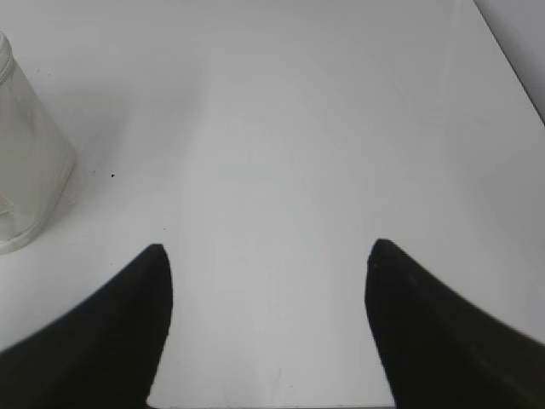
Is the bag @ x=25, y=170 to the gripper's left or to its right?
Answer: left
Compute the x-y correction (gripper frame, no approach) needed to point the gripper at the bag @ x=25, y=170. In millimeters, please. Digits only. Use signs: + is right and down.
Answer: (-196, 56)
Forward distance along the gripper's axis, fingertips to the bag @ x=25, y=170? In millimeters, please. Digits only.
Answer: 226
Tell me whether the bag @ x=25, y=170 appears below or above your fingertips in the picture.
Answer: above
